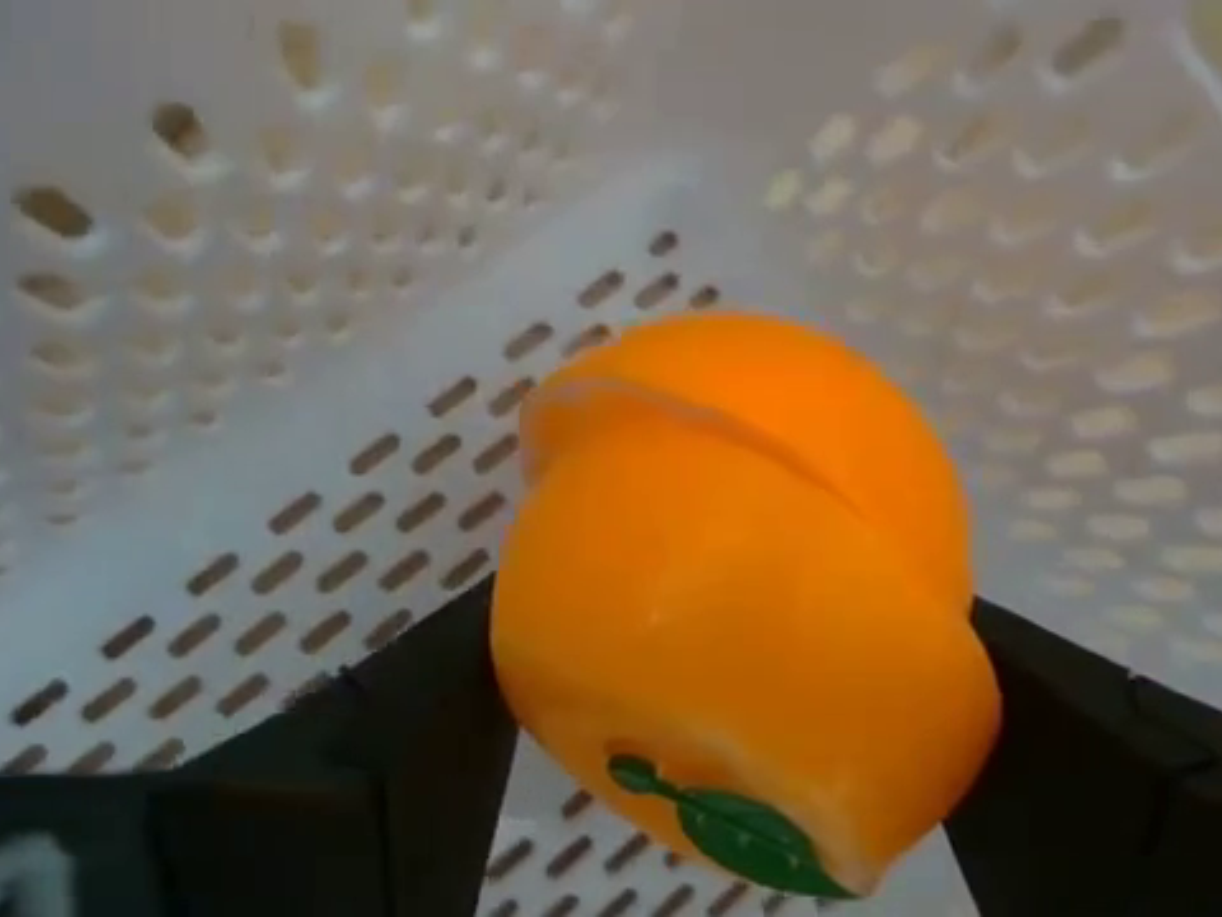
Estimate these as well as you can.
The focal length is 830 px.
> Any idea how wide the orange is in centimetres?
Around 4.2 centimetres.
> Along the viewing direction, how far away is the orange in centimetres?
Around 6.3 centimetres.
